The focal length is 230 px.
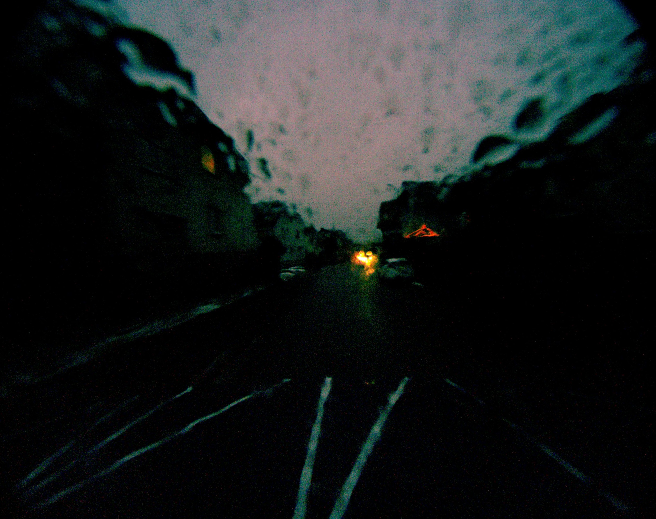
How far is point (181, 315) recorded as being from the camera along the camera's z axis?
21.6 feet

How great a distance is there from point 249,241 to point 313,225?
154 ft

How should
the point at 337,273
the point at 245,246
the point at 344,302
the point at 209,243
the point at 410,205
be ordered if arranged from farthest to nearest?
1. the point at 410,205
2. the point at 337,273
3. the point at 245,246
4. the point at 209,243
5. the point at 344,302

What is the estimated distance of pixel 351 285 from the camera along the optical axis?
47.4ft

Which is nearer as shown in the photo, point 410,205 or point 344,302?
point 344,302

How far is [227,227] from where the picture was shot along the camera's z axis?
1329cm

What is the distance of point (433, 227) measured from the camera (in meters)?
29.3

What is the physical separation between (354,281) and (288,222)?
21.8 m

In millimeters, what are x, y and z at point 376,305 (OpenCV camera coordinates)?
(1710, 1576, 8403)

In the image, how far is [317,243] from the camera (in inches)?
2252

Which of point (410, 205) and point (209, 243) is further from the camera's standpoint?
point (410, 205)

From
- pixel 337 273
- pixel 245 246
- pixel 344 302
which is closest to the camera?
pixel 344 302

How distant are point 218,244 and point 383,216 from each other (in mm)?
40540

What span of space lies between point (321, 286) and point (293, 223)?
2466 centimetres

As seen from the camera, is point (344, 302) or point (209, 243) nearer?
point (344, 302)

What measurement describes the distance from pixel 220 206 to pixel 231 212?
1484 millimetres

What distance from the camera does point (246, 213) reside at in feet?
54.9

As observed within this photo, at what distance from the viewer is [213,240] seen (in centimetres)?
1152

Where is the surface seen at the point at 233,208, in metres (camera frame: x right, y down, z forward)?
(-5.93, -3.29, 14.21)

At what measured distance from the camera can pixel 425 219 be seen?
2931 centimetres

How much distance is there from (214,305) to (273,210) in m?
29.2

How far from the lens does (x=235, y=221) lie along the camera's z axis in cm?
1455

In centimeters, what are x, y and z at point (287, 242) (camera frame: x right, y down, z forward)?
(-640, -301, 3554)
